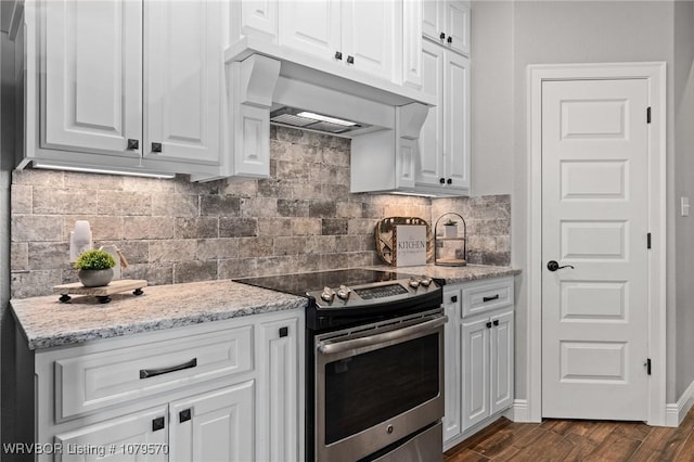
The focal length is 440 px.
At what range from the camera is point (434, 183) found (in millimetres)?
2957

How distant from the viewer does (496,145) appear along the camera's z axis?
3.12 m

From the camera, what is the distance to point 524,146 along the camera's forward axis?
3018 millimetres

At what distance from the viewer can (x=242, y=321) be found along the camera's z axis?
163cm

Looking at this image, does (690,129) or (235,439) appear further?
(690,129)

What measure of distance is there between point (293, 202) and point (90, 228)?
106 cm

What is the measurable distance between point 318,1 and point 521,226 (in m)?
1.91

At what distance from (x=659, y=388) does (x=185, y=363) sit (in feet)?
9.81

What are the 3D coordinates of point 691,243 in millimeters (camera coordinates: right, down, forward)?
(2503, 91, 3225)

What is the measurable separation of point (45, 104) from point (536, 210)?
276cm

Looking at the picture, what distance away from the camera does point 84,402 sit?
4.21 ft

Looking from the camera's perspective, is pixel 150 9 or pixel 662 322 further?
pixel 662 322

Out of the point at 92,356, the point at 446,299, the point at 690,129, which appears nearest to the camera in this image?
the point at 92,356

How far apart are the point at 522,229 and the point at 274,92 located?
6.25 ft

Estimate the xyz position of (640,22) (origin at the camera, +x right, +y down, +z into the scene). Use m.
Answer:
(1.93, -1.37, 2.92)

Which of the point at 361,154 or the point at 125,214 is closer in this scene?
the point at 125,214

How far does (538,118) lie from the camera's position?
3.00m

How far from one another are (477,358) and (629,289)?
117 centimetres

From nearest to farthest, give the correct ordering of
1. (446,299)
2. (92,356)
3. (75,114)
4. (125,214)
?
(92,356) → (75,114) → (125,214) → (446,299)

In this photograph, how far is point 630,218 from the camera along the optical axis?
2.91m

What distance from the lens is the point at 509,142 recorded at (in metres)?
3.06

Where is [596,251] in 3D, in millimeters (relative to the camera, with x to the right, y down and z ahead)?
(1657, 133, 2941)

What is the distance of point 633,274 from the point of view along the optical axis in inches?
115
